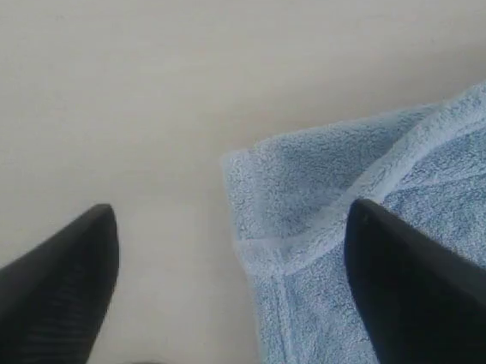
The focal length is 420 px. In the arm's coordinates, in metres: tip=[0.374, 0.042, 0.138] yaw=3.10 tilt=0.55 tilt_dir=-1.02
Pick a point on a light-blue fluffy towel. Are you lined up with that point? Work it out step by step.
Light-blue fluffy towel: pixel (432, 162)
Spot straight below the gripper: (312, 211)
Gap right in the image ≈ 0.069 m
Gap up in the image ≈ 0.031 m
Image right, in the arm's axes = (cos(yaw), sin(yaw)) = (cos(3.10), sin(3.10)) = (-0.999, 0.042)
Image up, in the arm's axes = (-sin(yaw), cos(yaw)) = (-0.042, -0.999)
Move = gap right × image right + gap up × image up = 0.069 × (-0.999, 0.042) + 0.031 × (-0.042, -0.999) = (-0.070, -0.028) m
Target = tip + move = (0.374, 0.042) + (-0.070, -0.028) = (0.304, 0.014) m
Distance to move = √((-0.070)² + (-0.028)²) = 0.075 m
Lined up (within 0.02 m)? 0.075 ≥ 0.02, so no
